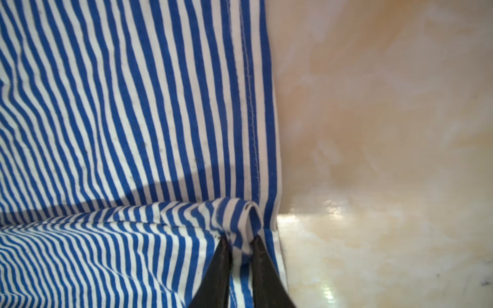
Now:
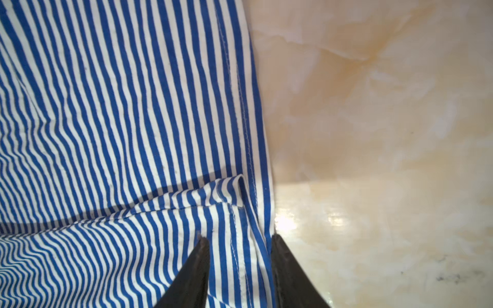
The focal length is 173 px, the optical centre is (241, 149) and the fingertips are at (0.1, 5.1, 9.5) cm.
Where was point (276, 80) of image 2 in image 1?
[293, 23]
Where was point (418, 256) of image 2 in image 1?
[462, 256]
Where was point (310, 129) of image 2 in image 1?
[336, 92]
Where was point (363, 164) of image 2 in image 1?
[403, 140]
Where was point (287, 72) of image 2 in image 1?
[309, 10]
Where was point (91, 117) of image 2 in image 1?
[52, 79]
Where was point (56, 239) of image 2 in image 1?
[22, 236]
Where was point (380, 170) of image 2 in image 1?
[425, 148]
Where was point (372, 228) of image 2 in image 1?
[406, 222]
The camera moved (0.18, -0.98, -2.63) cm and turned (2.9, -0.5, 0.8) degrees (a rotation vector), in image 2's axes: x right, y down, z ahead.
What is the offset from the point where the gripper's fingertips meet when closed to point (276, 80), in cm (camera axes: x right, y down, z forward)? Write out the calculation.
In image 1: (293, 23)
Lens distortion: small
With the camera's turn undone = (293, 23) rotated by (-2.9, 0.5, -0.8) degrees = (291, 35)
Shift in y = 35 - 80 = -45 px
Pixels from centre = 35 - 149 = -114 px
Depth = (focal length × move down - pixels from centre × move ahead) / shift = (173 × (-0.98) - (-114) × (-2.63)) / (-45) = (-169.54 - 299.82) / (-45) = -469.36 / (-45) = 10.4 cm
Right of the camera ≈ 2.1 cm
Down from the camera ≈ -3.9 cm
Offset = (right, down, depth) - fingertips = (2.1, -3.9, 10.4) - (0.1, 5.1, 9.5) = (2.0, -9.0, 0.9) cm
Between the fingers? no
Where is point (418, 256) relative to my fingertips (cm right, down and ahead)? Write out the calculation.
In image 1: (462, 256)
Lens distortion: small
With the camera's turn undone = (462, 256) rotated by (-2.9, 0.5, -0.8) degrees = (475, 267)
Shift in x = 475 - 418 = 57 px
Pixels from centre = 475 - 241 = 234 px
Depth = (focal length × move right - pixels from centre × move ahead) / shift = (173 × 0.18 - 234 × (-2.63)) / 57 = (31.14 - (-615.42)) / 57 = 646.56 / 57 = 11.3 cm
Right of the camera ≈ 11.6 cm
Down from the camera ≈ 6.5 cm
Offset = (right, down, depth) - fingertips = (11.6, 6.5, 11.3) - (0.1, 5.1, 9.5) = (11.5, 1.4, 1.8) cm
Between the fingers? no
